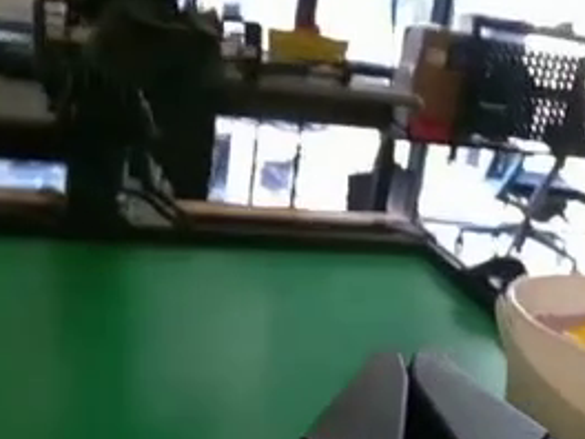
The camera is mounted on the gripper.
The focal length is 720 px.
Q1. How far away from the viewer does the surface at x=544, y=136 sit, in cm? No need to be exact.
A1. about 258 cm

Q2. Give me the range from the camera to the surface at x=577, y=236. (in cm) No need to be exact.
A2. about 390 cm

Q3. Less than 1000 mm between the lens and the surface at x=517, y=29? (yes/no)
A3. no

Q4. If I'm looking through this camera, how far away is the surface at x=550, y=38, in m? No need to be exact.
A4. about 2.47 m

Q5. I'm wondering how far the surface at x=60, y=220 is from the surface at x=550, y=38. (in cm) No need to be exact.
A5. about 217 cm

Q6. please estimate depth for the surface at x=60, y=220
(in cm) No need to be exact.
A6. about 73 cm

